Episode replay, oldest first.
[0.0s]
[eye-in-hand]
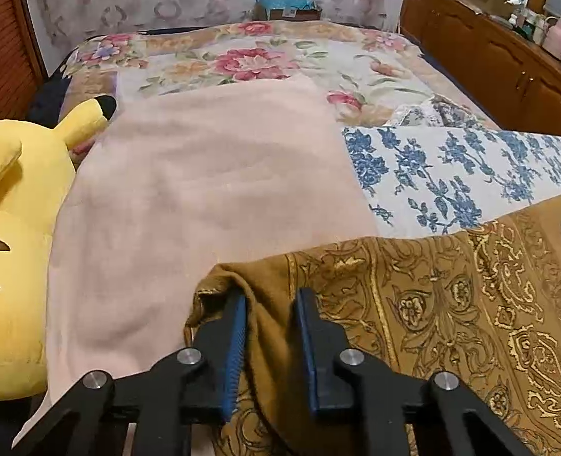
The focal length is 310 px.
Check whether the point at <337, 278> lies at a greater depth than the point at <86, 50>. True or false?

false

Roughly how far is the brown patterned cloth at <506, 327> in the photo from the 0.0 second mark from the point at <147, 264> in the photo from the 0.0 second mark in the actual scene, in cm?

19.1

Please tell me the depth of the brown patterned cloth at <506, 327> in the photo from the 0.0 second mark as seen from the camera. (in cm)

13.7

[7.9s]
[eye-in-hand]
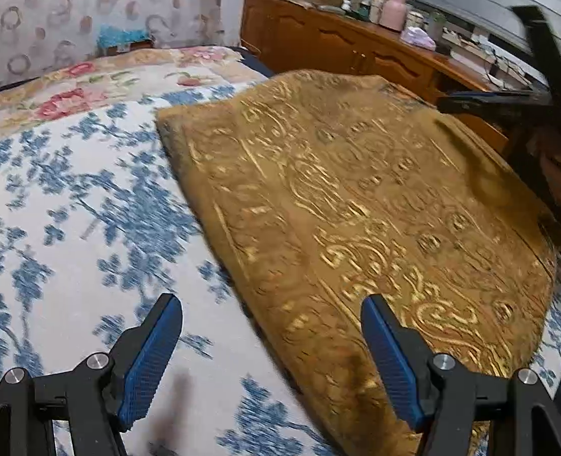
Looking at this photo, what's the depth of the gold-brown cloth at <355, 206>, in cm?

20.5

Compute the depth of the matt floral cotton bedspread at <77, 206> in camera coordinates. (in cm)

19.4

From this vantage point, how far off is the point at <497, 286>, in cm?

17.4

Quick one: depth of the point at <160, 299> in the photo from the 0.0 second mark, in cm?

12.1

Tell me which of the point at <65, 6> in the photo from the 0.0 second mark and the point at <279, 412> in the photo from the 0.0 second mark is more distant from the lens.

point at <65, 6> in the photo from the 0.0 second mark

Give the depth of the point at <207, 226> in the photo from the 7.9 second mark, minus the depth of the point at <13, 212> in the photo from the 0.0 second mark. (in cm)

-7.5

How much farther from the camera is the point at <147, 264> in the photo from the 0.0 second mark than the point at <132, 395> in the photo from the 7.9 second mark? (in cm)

6.4

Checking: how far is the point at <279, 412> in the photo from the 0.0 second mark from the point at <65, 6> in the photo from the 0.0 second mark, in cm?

205.0

